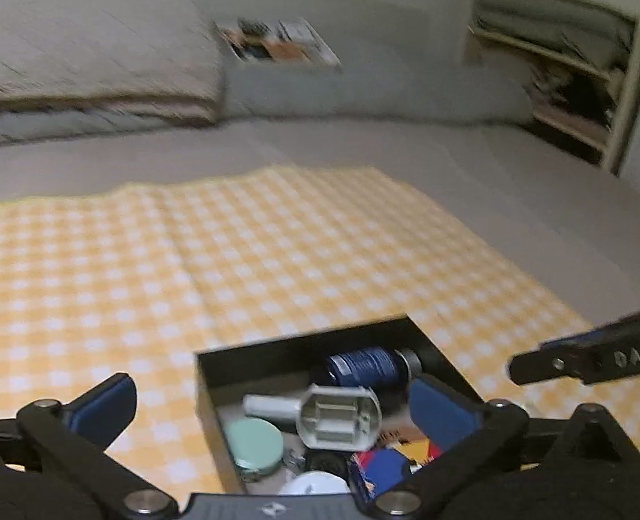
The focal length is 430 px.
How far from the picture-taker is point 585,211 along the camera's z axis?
94.6 cm

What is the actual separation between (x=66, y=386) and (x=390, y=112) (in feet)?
3.939

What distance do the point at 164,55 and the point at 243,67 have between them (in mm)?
238

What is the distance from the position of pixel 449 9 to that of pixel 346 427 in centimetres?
183.2

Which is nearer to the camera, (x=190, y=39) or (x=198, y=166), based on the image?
(x=198, y=166)

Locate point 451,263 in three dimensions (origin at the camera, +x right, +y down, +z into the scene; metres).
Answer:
(0.197, 0.004, 0.618)

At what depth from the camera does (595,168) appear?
1.268 m

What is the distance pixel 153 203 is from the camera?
0.606m

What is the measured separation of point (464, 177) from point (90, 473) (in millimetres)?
1012

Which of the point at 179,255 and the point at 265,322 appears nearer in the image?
the point at 265,322

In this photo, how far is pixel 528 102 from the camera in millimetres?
1507

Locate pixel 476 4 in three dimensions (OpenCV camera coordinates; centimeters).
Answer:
(73.1, -114.0, 157.0)

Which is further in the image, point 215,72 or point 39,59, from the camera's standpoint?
point 215,72

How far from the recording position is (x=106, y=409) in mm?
104

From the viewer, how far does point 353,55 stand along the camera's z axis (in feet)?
4.072

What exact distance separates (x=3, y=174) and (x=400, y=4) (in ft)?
4.910

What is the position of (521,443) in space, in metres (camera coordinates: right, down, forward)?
(0.047, 0.041, 0.084)

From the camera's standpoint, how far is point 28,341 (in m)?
0.339

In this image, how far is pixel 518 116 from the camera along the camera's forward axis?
1.504 metres

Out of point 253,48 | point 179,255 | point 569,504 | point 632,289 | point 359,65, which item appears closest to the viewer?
point 569,504

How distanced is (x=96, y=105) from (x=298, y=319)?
71.8 centimetres

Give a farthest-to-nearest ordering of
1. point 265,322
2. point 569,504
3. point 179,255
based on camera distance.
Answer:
point 179,255 → point 265,322 → point 569,504

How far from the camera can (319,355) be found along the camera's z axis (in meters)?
0.362
